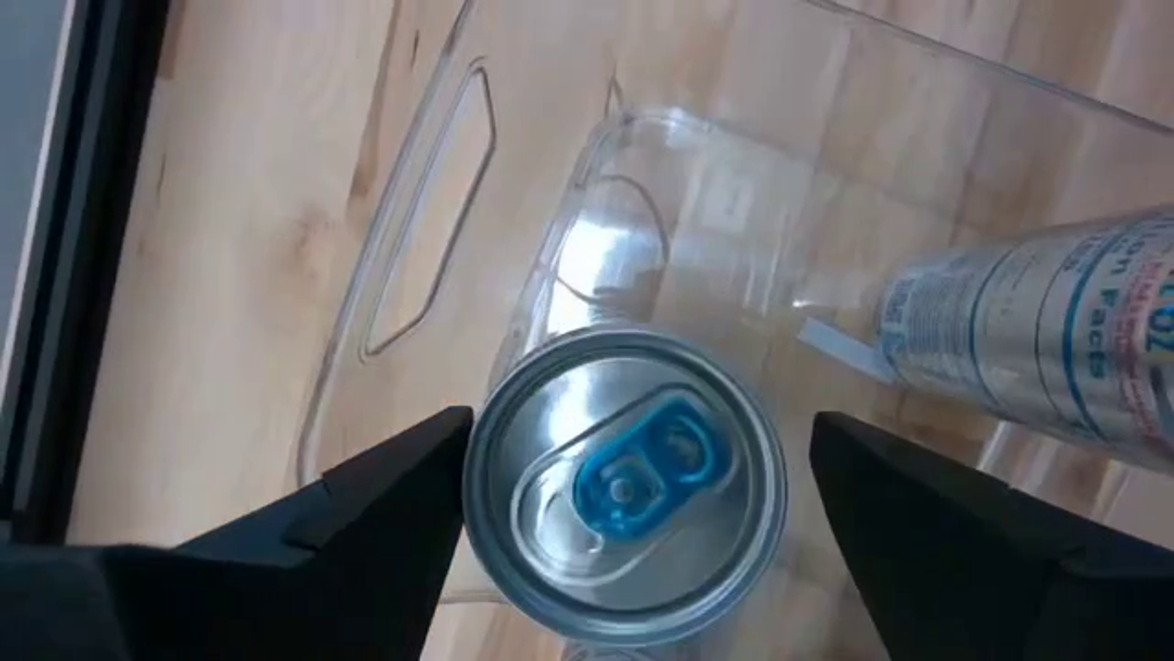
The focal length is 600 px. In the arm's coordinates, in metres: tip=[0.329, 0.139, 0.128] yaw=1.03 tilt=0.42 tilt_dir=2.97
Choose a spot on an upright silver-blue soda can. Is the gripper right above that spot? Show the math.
Upright silver-blue soda can: pixel (624, 487)
Going straight down, the gripper lands at: (647, 440)
Gap right in the image ~ -0.003 m
Gap up in the image ~ -0.005 m
Image right, in the arm's axes = (cos(yaw), sin(yaw)) = (cos(1.03), sin(1.03)) = (0.515, 0.857)
Image up, in the arm's axes = (-sin(yaw), cos(yaw)) = (-0.857, 0.515)
Move = gap right * image right + gap up * image up = -0.003 * (0.515, 0.857) + (-0.005) * (-0.857, 0.515) = (0.003, -0.005) m
New position = tip + move = (0.329, 0.139) + (0.003, -0.005) = (0.332, 0.134) m
Distance to move = sqrt(0.003**2 + (-0.005)**2) = 0.006 m
Lined up (within 0.02 m)? 0.006 < 0.02, so yes
